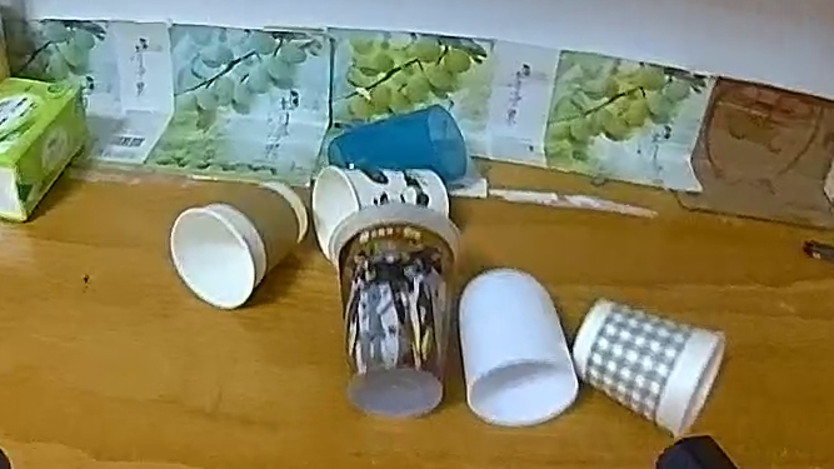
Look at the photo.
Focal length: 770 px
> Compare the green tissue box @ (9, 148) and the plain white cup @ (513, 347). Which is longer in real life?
green tissue box
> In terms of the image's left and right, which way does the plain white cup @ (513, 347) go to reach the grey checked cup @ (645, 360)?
right
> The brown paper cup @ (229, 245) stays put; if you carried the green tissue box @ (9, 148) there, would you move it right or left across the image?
right
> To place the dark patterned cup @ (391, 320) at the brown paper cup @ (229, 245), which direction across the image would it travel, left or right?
left
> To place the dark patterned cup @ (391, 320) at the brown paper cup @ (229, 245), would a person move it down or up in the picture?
up
